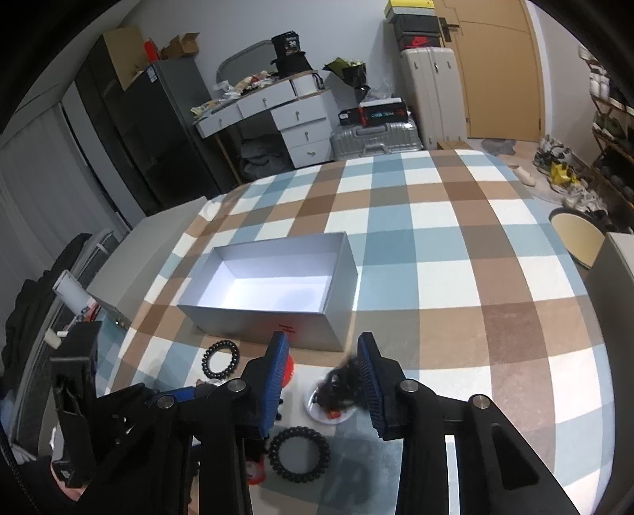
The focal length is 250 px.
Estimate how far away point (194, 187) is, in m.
1.808
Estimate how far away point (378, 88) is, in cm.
114.0
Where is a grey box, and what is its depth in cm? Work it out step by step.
Pixel: (296, 285)
Edges: (261, 343), (274, 239)
Size in pixels = √((274 - 261)² + (343 - 239)²) = 105 px
Physical size ≈ 11.4 cm
Distance = focal length · physical size / size in pixels = 250 · 11.4 / 105 = 27.1 cm
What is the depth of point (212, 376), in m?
0.230
